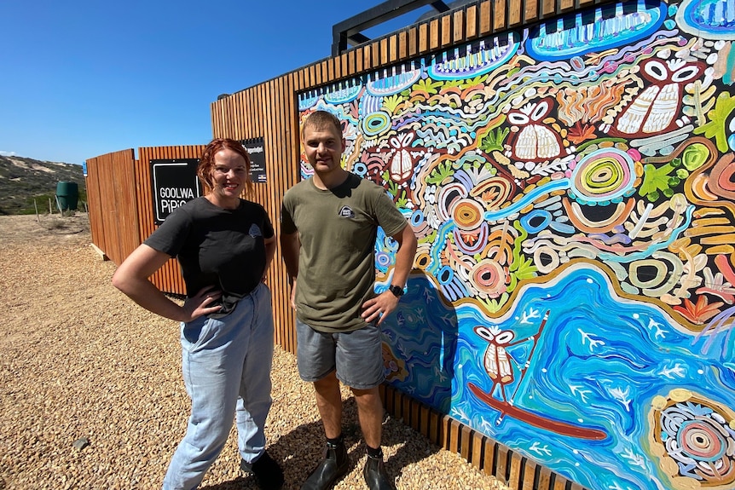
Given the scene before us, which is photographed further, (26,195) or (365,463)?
(26,195)

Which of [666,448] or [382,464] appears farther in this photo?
[382,464]

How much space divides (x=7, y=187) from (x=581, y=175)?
40.6 metres

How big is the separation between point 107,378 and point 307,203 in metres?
3.23

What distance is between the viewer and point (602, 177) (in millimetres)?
1825

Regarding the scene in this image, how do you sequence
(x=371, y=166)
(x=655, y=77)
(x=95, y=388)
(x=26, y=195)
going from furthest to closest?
(x=26, y=195) > (x=95, y=388) > (x=371, y=166) > (x=655, y=77)

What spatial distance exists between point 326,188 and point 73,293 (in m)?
7.03

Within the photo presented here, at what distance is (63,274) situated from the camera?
311 inches

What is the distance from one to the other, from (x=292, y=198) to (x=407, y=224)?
734 millimetres

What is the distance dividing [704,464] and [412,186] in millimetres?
2182

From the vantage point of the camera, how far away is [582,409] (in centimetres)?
201

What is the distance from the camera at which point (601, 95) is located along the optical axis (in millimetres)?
1791

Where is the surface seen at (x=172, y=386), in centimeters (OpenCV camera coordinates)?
(-194, 141, 353)

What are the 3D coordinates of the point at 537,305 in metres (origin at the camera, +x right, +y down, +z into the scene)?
(1.02, 0.36, 2.12)

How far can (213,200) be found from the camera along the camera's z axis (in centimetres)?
190

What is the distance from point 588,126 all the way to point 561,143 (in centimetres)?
14

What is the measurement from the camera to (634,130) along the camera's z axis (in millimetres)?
1728

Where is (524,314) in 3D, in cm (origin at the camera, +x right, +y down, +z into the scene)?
(96, 42, 217)

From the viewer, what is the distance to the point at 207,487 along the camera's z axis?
233 centimetres

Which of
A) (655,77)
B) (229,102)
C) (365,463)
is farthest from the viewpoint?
(229,102)

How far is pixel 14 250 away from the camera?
10.2 meters

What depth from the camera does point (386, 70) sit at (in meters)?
2.70

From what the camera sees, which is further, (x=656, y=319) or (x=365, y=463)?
(x=365, y=463)
